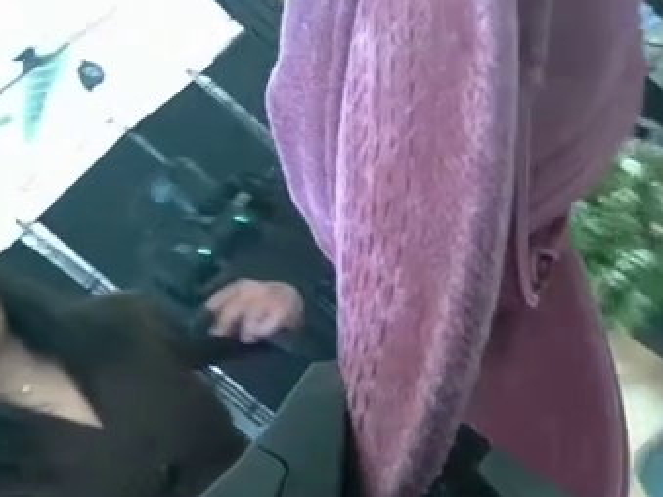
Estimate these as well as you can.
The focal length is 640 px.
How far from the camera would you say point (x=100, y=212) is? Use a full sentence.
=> Along the camera's viewing axis, point (x=100, y=212) is 7.7 ft out.
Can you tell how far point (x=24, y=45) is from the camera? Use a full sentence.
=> Judging by eye, point (x=24, y=45) is 7.7 ft from the camera.
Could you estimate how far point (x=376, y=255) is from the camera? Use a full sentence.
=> From the viewpoint of this photo, point (x=376, y=255) is 0.3 ft away.
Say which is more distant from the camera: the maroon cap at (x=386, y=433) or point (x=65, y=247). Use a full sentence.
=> Of the pair the maroon cap at (x=386, y=433) and point (x=65, y=247), the one farther out is point (x=65, y=247).
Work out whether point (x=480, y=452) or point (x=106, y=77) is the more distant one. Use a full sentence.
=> Of point (x=480, y=452) and point (x=106, y=77), the one with the larger depth is point (x=106, y=77).
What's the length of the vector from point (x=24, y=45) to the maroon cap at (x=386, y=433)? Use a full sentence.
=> The maroon cap at (x=386, y=433) lies at a distance from point (x=24, y=45) of about 8.8 ft.
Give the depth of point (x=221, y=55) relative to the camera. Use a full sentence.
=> The estimated depth of point (x=221, y=55) from the camera is 8.9 ft.
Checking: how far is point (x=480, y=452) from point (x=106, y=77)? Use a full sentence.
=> Going straight from point (x=480, y=452) to point (x=106, y=77) covers 8.8 ft.
